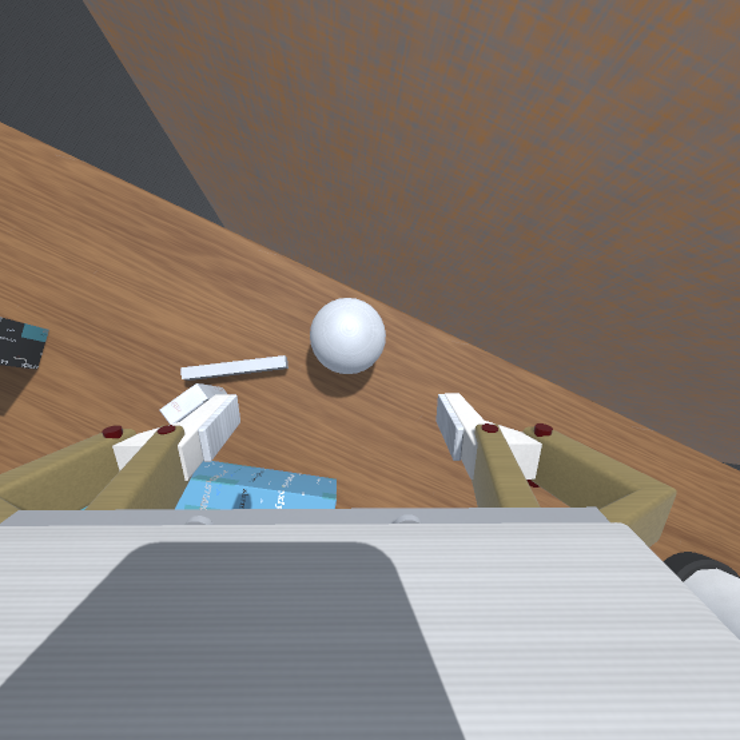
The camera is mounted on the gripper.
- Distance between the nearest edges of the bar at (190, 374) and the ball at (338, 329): 2.9 centimeters
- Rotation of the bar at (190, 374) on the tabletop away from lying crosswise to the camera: 8°
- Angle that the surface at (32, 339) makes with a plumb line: 0°
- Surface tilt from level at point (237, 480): 88°
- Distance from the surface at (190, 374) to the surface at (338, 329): 14.3 centimeters
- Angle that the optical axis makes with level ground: 82°
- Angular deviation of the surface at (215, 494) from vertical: 90°
